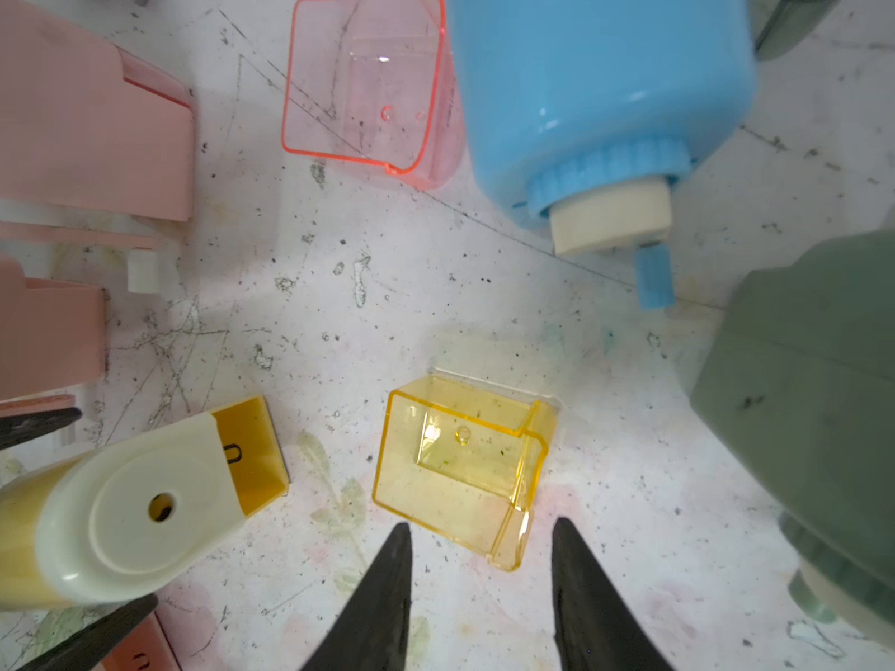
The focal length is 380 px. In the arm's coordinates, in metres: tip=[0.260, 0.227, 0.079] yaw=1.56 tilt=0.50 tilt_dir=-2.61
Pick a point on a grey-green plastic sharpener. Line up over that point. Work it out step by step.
Grey-green plastic sharpener: at (876, 407)
Spot straight below the gripper: (521, 452)
Gap right in the picture ≈ 0.073 m
Gap up in the picture ≈ 0.040 m
Picture right, in the arm's axes = (cos(yaw), sin(yaw)) = (cos(1.56), sin(1.56)) = (0.011, 1.000)
Picture up, in the arm's axes = (-sin(yaw), cos(yaw)) = (-1.000, 0.011)
Move = gap right × picture right + gap up × picture up = 0.073 × (0.011, 1.000) + 0.040 × (-1.000, 0.011) = (-0.039, 0.073) m
Target = tip + move = (0.260, 0.227) + (-0.039, 0.073) = (0.221, 0.300) m
Distance to move = √((-0.039)² + 0.073²) = 0.083 m
Lined up before moving (within 0.02 m)? 0.083 ≥ 0.02, so no
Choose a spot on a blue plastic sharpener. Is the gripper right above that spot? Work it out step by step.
Blue plastic sharpener: at (597, 98)
Spot straight below the gripper: (521, 452)
Gap right in the picture ≈ 0.026 m
Gap up in the picture ≈ 0.087 m
Picture right, in the arm's axes = (cos(yaw), sin(yaw)) = (cos(1.56), sin(1.56)) = (0.011, 1.000)
Picture up, in the arm's axes = (-sin(yaw), cos(yaw)) = (-1.000, 0.011)
Move = gap right × picture right + gap up × picture up = 0.026 × (0.011, 1.000) + 0.087 × (-1.000, 0.011) = (-0.087, 0.027) m
Target = tip + move = (0.260, 0.227) + (-0.087, 0.027) = (0.173, 0.254) m
Distance to move = √((-0.087)² + 0.027²) = 0.091 m
Lined up (within 0.02 m)? 0.091 ≥ 0.02, so no
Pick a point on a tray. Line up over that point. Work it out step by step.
Tray: at (457, 470)
Spot straight below the gripper: (521, 452)
Gap right in the picture ≈ -0.029 m
Gap up in the picture ≈ -0.010 m
Picture right, in the arm's axes = (cos(yaw), sin(yaw)) = (cos(1.56), sin(1.56)) = (0.011, 1.000)
Picture up, in the arm's axes = (-sin(yaw), cos(yaw)) = (-1.000, 0.011)
Move = gap right × picture right + gap up × picture up = -0.029 × (0.011, 1.000) + (-0.010) × (-1.000, 0.011) = (0.010, -0.029) m
Target = tip + move = (0.260, 0.227) + (0.010, -0.029) = (0.270, 0.198) m
Distance to move = √(0.010² + (-0.029)²) = 0.031 m
Lined up before moving (within 0.02 m)? 0.031 ≥ 0.02, so no
